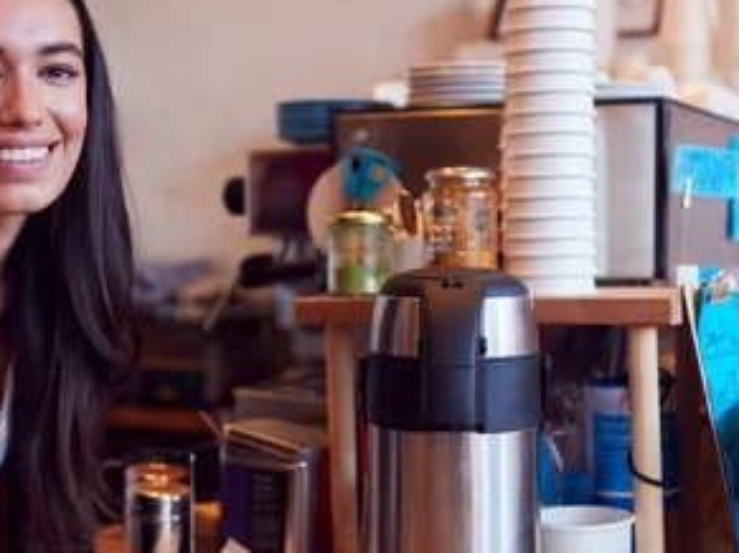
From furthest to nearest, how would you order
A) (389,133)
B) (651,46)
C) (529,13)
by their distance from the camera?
(651,46) > (389,133) > (529,13)

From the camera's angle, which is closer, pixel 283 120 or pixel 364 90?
pixel 283 120

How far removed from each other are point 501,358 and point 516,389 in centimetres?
3

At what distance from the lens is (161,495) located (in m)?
1.63

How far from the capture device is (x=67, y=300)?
1.75 m

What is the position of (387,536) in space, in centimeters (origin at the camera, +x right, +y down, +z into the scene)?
(2, 23, 132)

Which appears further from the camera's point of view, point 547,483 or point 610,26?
point 610,26

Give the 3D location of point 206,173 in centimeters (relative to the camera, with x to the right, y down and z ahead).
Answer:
(-47, -30, 421)

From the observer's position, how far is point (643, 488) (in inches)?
59.1

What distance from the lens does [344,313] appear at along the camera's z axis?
5.25 feet

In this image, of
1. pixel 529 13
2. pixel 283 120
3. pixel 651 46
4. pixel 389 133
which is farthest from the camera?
pixel 651 46

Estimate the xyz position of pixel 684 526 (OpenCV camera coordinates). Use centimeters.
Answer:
(37, 29, 173)

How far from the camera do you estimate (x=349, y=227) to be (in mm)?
1650

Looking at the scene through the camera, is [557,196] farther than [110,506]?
No

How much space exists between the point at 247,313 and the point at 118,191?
1.94m

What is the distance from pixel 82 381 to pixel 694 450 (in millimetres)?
747

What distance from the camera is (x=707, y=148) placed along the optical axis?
6.32 ft

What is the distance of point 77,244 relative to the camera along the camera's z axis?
1.74 metres

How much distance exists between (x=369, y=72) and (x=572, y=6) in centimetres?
250

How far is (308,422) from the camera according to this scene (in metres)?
1.98

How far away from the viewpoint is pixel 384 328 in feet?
4.31

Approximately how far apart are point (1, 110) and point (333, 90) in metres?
2.51

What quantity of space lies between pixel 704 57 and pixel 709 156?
46.1 inches
